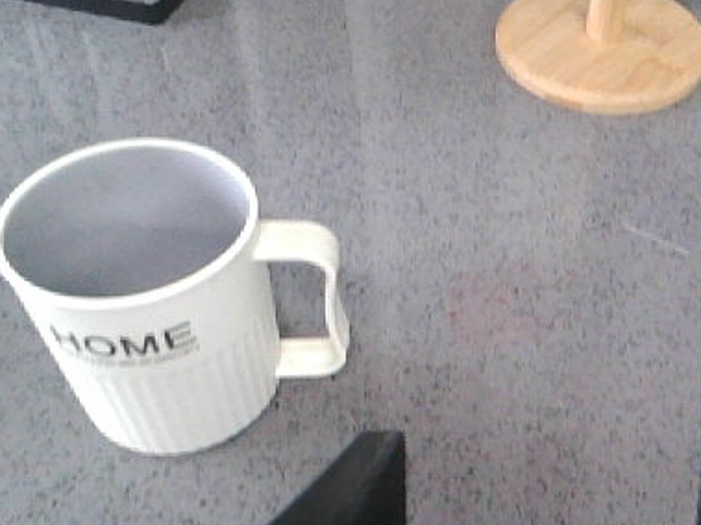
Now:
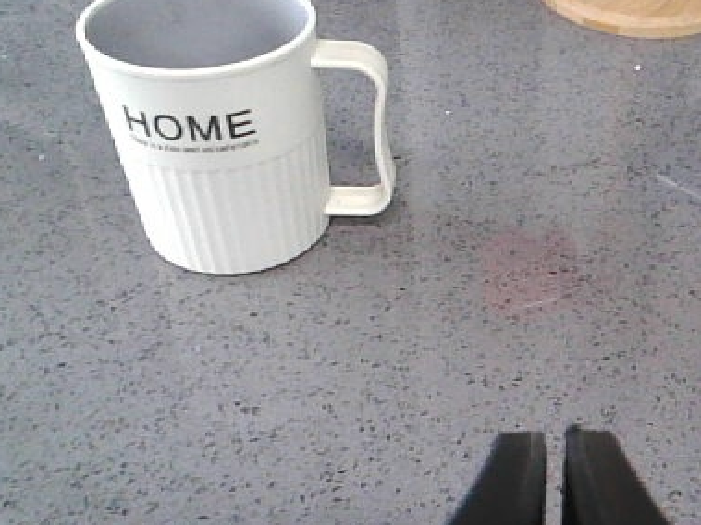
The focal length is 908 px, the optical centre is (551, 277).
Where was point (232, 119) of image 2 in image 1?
[169, 333]
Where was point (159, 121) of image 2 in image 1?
[90, 340]
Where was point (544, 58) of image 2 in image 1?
[505, 144]
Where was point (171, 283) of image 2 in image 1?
[114, 466]
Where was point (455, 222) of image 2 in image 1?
[414, 369]
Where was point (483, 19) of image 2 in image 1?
[440, 93]
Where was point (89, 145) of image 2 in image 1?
hidden
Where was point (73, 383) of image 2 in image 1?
out of view
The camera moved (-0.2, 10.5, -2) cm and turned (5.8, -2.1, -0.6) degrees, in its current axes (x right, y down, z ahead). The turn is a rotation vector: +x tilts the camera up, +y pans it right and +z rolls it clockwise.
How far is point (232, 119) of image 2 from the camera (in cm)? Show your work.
Same point in image 1: (169, 333)
Lens distortion: small
With the camera's turn undone = (169, 333) rotated by (-5.8, 2.1, 0.6) degrees = (203, 421)
Shift in y = 421 − 119 = 302 px
Pixels from centre = 421 − 277 = 144 px
Depth = (focal length × move down − pixels from centre × move ahead) ÷ shift = (908 × 10.5 − 144 × (-2)) ÷ 302 = (9534 − (-288)) ÷ 302 = 9822 ÷ 302 = 32.5 cm
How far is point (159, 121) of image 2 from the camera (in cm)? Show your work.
Same point in image 1: (90, 340)
Lens distortion: small
With the camera's turn undone = (90, 340) rotated by (-5.8, 2.1, 0.6) degrees = (125, 427)
Shift in y = 427 − 121 = 306 px
Pixels from centre = 427 − 277 = 150 px
Depth = (focal length × move down − pixels from centre × move ahead) ÷ shift = (908 × 10.5 − 150 × (-2)) ÷ 306 = (9534 − (-300)) ÷ 306 = 9834 ÷ 306 = 32.1 cm
